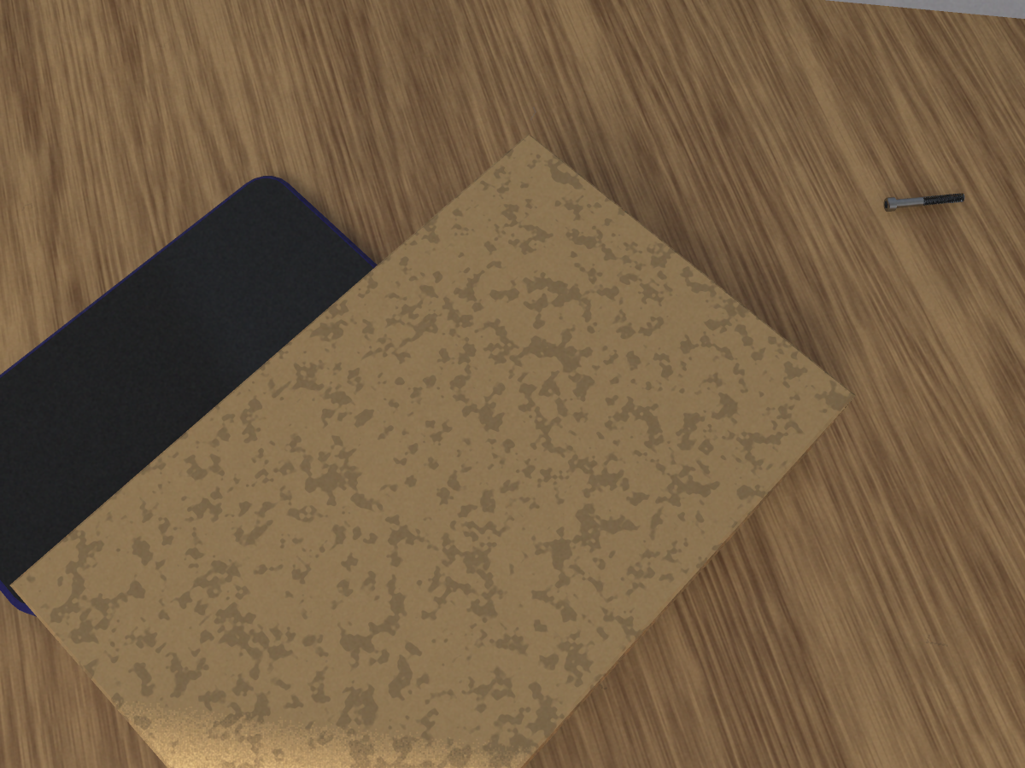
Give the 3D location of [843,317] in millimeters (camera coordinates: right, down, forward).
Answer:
(104, -21, 329)

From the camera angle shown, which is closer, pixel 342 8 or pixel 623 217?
pixel 623 217

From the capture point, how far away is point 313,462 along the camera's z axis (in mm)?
263

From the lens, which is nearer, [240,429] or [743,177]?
[240,429]

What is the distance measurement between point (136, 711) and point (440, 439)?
3.73 inches

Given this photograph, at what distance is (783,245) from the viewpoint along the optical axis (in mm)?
339

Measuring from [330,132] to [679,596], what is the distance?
0.623 feet

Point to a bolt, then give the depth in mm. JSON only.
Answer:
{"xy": [919, 201], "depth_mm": 341}

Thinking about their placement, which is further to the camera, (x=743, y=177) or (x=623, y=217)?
(x=743, y=177)

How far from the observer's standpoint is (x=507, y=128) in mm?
355

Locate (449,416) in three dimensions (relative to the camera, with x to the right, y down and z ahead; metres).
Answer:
(-0.016, 0.008, 0.268)

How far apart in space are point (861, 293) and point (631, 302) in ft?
0.310

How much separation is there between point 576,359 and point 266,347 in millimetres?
99

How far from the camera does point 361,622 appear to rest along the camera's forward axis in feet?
0.814

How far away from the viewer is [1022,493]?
0.308 m

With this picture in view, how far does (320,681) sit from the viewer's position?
243 mm

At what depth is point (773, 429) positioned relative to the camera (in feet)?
0.877

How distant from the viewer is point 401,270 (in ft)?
0.931
